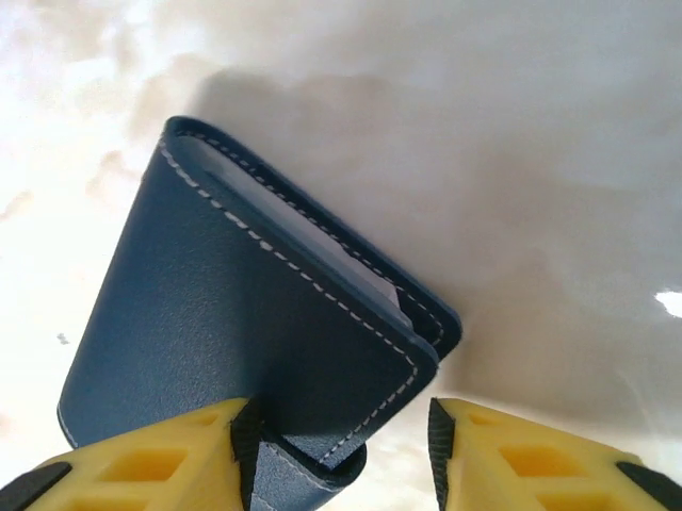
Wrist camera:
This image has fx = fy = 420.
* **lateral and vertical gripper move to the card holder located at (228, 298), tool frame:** 2.4 cm to the left, 2.7 cm up
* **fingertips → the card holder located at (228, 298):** 3.7 cm
